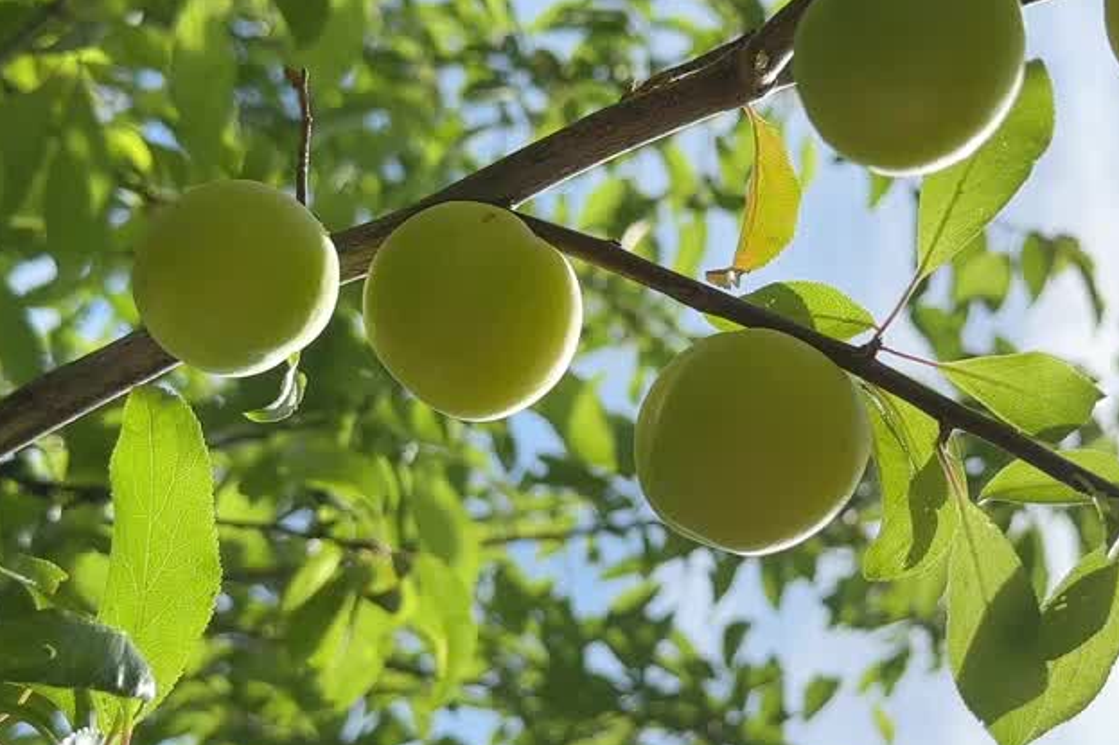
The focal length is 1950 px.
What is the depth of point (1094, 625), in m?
0.261
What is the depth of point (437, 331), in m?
0.258
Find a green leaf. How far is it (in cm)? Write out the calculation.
Location: (160, 539)
Endpoints: (158, 701), (160, 388)
Apparent span = √((160 − 158)² + (701 − 388)²) = 313 px
Physical span ≈ 4.1 cm
Distance from the camera = focal length × physical span ÷ apparent span = 1950 × 4.1 ÷ 313 = 25.5 cm
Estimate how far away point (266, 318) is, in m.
0.259
